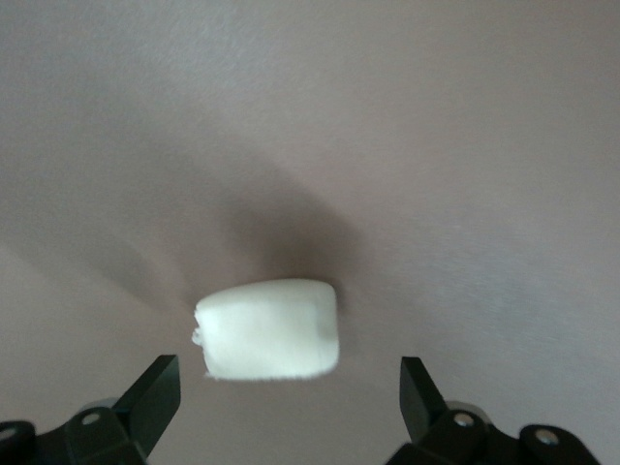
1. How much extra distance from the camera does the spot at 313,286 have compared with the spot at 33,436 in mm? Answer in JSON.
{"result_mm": 80}
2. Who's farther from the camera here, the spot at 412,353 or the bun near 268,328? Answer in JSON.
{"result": "spot at 412,353"}
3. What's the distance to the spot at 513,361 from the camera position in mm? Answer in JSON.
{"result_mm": 207}
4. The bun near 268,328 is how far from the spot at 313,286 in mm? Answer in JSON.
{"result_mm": 29}
